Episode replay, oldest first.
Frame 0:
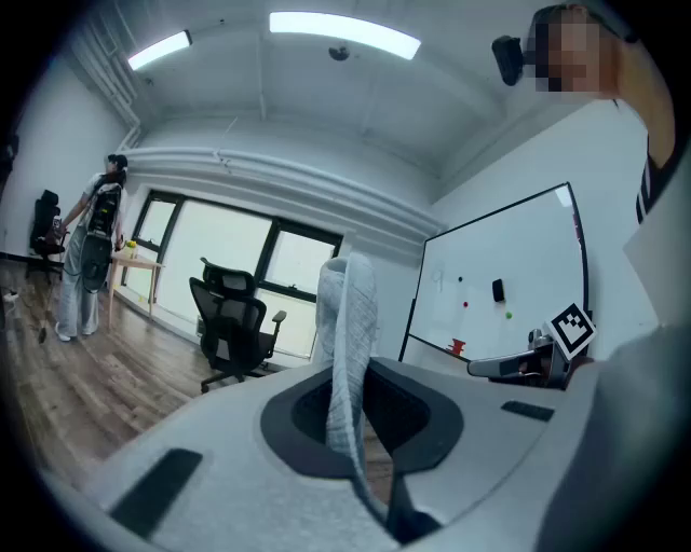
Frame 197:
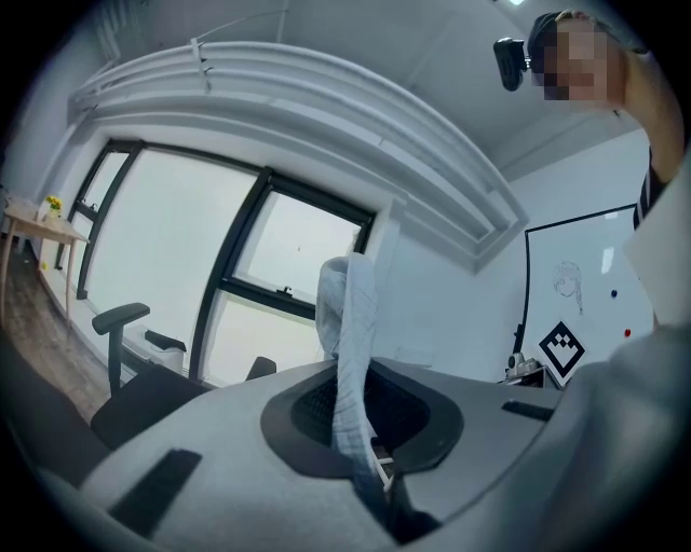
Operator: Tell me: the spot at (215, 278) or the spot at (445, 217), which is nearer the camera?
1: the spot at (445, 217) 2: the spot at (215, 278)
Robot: 2
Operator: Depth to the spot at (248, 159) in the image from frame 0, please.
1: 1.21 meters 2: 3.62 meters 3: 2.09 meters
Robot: 1
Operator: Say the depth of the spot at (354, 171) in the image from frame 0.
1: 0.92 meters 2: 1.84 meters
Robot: 2
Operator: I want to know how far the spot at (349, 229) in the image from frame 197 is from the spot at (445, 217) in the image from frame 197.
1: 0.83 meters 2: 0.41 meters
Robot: 1
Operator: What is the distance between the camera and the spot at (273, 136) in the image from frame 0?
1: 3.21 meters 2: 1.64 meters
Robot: 2
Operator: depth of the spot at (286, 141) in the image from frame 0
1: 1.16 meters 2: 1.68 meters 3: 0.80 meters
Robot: 2
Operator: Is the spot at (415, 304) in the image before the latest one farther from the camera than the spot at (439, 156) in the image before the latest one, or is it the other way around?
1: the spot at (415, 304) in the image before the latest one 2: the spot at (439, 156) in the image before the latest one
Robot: 2
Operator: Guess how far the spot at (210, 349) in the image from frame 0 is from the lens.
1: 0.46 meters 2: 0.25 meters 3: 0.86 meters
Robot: 3
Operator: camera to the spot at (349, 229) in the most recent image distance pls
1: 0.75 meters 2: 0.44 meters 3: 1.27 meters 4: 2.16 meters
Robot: 3
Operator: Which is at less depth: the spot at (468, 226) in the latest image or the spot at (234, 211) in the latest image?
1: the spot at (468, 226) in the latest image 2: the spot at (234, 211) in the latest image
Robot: 2
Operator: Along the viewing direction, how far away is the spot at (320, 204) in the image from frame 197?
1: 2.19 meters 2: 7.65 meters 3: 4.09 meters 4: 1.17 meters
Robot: 4
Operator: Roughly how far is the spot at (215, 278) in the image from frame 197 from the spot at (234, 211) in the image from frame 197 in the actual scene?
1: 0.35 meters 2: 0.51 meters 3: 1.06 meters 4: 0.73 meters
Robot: 2
